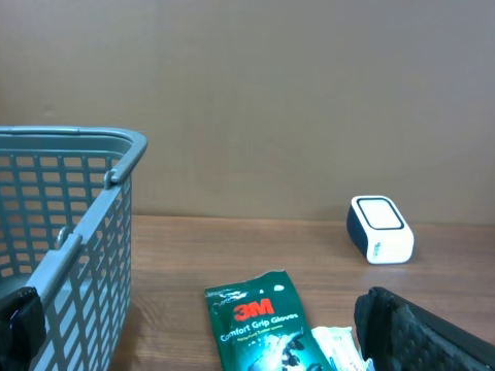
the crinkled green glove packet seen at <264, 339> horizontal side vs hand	Right.
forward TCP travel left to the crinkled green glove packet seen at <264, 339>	23.5 cm.
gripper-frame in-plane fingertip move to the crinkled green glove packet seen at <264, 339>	Right 7.8 cm and down 30.3 cm.
